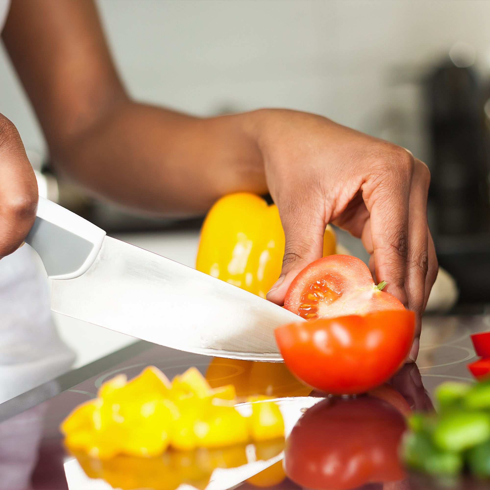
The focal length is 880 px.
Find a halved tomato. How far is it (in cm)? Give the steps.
Location: (347, 349)
Edges: (283, 358), (412, 340)
Size in the image = sqrt((412 - 283)^2 + (358 - 340)^2) = 130 px
Actual size ≈ 6.2 cm
Depth = focal length * actual size / size in the image = 880 * 6.2 / 130 = 42.0 cm
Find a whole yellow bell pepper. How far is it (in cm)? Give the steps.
Location: (246, 243)
Edges: (200, 236), (333, 252)
Size in the image = sqrt((333 - 200)^2 + (252 - 236)^2) = 134 px
Actual size ≈ 9.9 cm
Depth = focal length * actual size / size in the image = 880 * 9.9 / 134 = 65.0 cm
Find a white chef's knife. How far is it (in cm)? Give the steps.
Location: (149, 293)
Edges: (25, 240), (276, 346)
Size in the image = sqrt((276 - 25)^2 + (346 - 240)^2) = 272 px
Actual size ≈ 15.0 cm
Depth = focal length * actual size / size in the image = 880 * 15.0 / 272 = 48.5 cm
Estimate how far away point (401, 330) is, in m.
0.427
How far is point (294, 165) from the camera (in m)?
0.543
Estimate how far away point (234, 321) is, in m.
0.482
